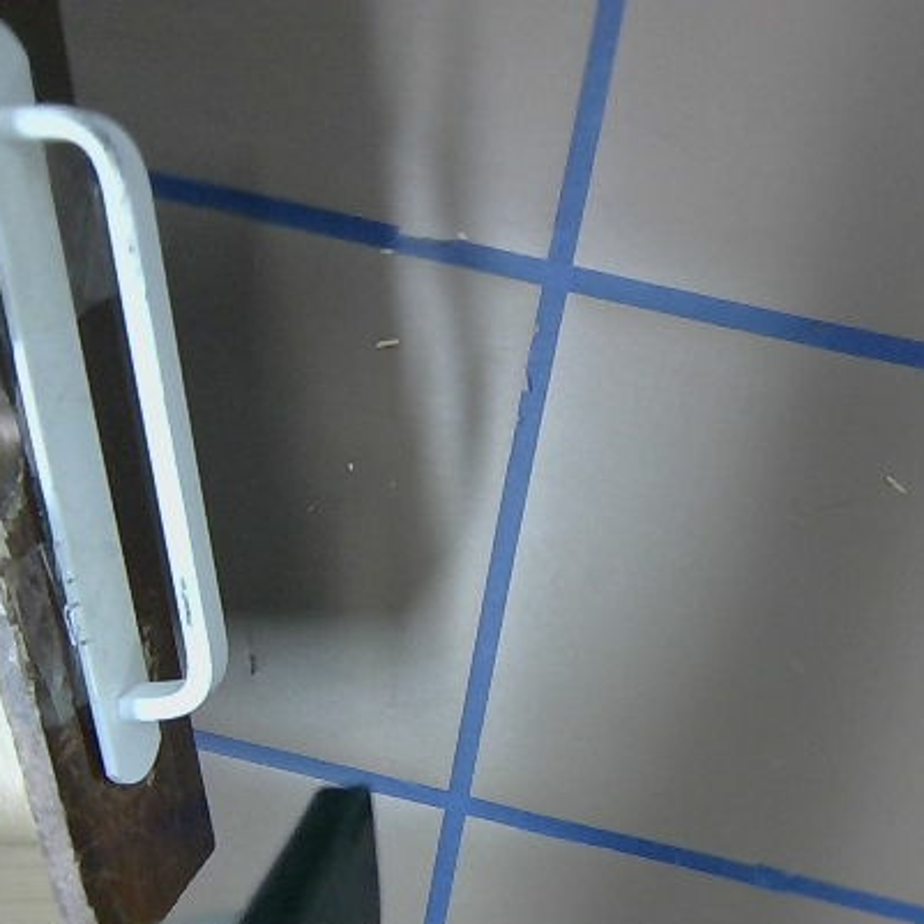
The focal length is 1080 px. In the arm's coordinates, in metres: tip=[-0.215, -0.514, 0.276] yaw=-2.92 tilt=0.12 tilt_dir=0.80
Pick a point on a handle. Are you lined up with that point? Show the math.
Handle: pixel (10, 127)
Going straight down, the gripper lands at: (736, 459)
Error right in the picture ≈ -0.173 m
Error up in the picture ≈ 0.112 m
Picture right, in the arm's axes = (cos(yaw), sin(yaw)) = (cos(-2.92), sin(-2.92)) = (-0.976, -0.220)
Picture up, in the arm's axes = (-sin(yaw), cos(yaw)) = (0.220, -0.976)
Move = error right × picture right + error up × picture up = -0.173 × (-0.976, -0.220) + 0.112 × (0.220, -0.976) = (0.193, -0.071) m
Target = tip + move = (-0.215, -0.514) + (0.193, -0.071) = (-0.022, -0.585) m
Length of the move = √(0.193² + (-0.071)²) = 0.206 m
Lined up (within 0.02 m)? 0.206 ≥ 0.02, so no
